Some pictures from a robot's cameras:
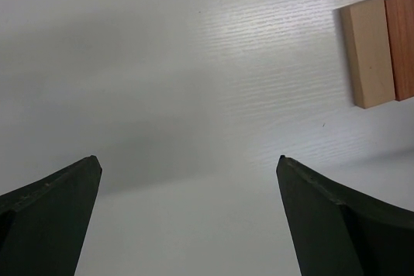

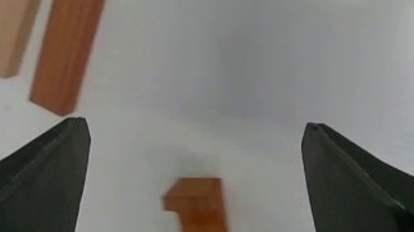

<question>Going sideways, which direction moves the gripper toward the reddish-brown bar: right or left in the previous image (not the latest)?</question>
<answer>right</answer>
